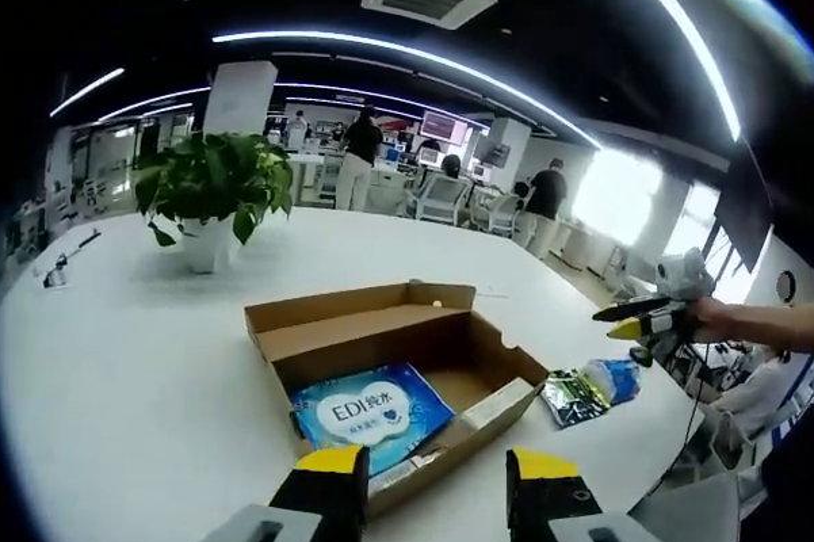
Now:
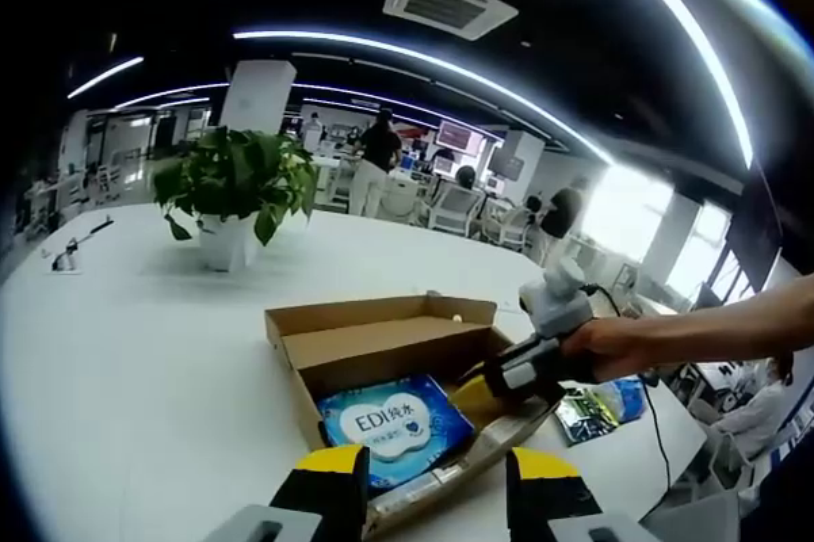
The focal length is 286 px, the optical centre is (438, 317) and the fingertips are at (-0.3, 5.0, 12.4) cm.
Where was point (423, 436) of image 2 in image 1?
[401, 424]
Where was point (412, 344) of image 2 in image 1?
[389, 332]
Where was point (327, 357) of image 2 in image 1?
[301, 349]
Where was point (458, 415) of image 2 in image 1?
[438, 401]
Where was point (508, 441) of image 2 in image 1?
[489, 424]
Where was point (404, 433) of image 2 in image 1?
[382, 421]
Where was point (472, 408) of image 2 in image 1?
[452, 394]
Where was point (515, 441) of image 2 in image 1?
[499, 426]
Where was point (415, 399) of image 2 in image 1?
[393, 386]
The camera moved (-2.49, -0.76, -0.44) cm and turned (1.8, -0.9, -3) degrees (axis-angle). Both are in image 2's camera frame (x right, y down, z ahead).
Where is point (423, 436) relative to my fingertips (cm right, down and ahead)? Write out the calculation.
Match in image 1: (401, 424)
Lens distortion: small
With the camera's turn undone = (401, 424) rotated by (-1.8, 0.9, 3) degrees = (399, 432)
Shift in x = 399 - 423 = -24 px
Pixels from centre = 399 - 438 = -39 px
Depth = (focal length × move right - pixels from centre × move ahead) / shift = (286 × (-2.49) - (-39) × (-0.44)) / (-24) = (-712.14 - 17.16) / (-24) = -729.3 / (-24) = 30.4 cm
Right of the camera ≈ -1.7 cm
Down from the camera ≈ 13.5 cm
Offset = (right, down, depth) - fingertips = (-1.7, 13.5, 30.4) - (-0.3, 5.0, 12.4) = (-1.4, 8.5, 18.0) cm
Would the fingertips close on that exact spot? no
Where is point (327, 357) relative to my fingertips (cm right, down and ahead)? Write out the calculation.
Match in image 1: (301, 349)
Lens distortion: too large to triangulate
Estimated depth ≈ 27.3 cm
Right of the camera ≈ -11.3 cm
Down from the camera ≈ 4.0 cm
Offset = (right, down, depth) - fingertips = (-11.3, 4.0, 27.3) - (-0.3, 5.0, 12.4) = (-11.0, -1.0, 14.9) cm
Would the fingertips close on that exact spot? no
